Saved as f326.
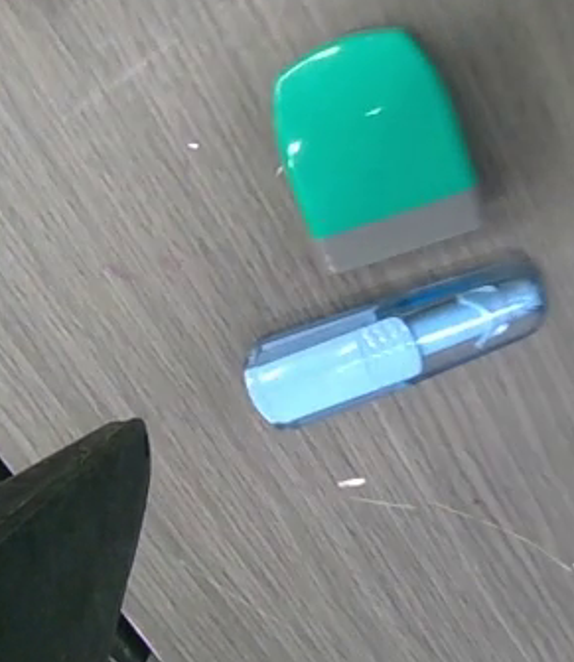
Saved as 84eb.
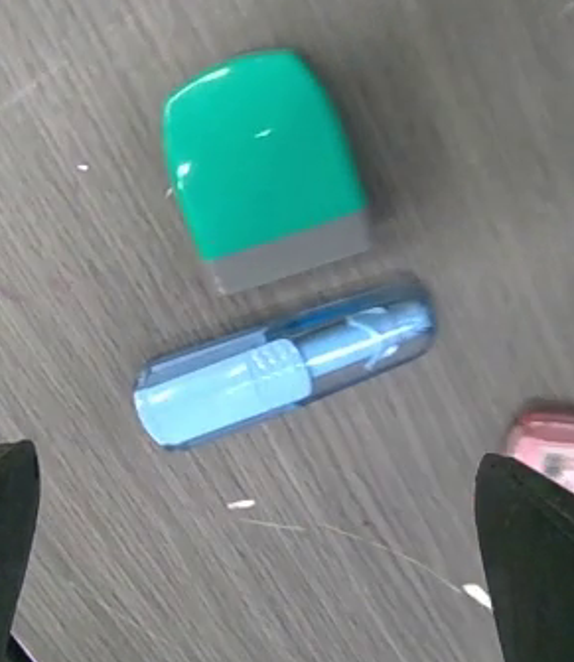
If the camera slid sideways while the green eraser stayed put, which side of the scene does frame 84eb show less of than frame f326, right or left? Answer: left
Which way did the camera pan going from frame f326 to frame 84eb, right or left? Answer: right
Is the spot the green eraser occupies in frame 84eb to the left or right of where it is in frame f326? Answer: left
